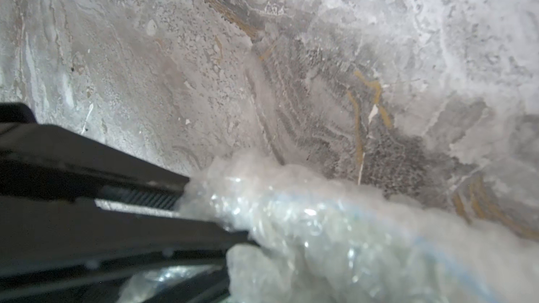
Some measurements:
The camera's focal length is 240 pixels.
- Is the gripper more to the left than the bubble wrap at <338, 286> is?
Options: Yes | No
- Yes
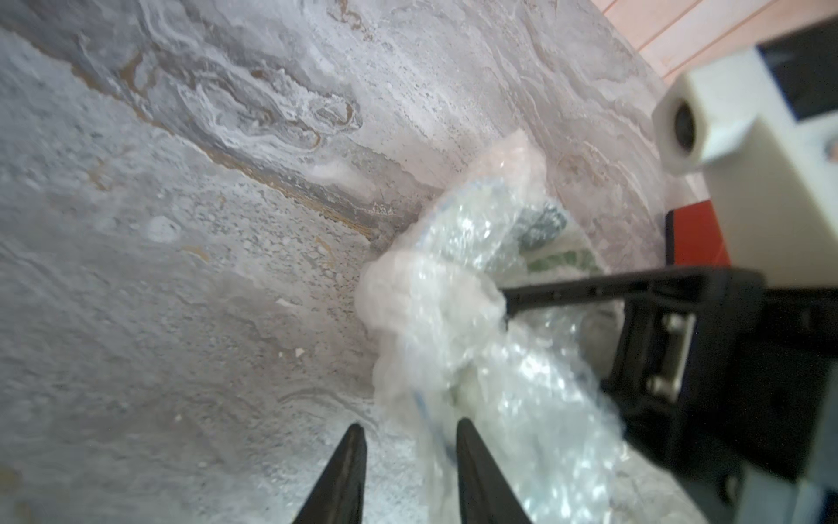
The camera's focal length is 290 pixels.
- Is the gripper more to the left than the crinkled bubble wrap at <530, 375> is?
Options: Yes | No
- Yes
